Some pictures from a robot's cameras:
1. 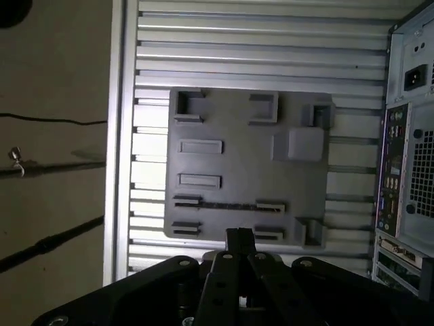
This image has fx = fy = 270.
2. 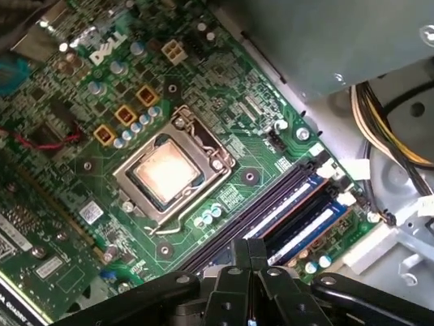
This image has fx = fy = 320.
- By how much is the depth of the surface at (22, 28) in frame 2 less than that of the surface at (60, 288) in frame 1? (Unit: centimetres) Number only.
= 104.3
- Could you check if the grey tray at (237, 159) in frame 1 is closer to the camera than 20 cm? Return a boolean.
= False
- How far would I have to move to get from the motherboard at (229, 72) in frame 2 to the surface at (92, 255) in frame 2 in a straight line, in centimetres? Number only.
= 14.3
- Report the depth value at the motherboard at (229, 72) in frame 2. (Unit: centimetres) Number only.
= 20.3
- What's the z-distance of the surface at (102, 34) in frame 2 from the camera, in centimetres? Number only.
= 20.2
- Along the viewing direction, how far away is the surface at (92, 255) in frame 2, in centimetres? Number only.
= 20.0
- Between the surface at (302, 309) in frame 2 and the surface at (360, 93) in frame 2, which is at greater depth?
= surface at (360, 93) in frame 2
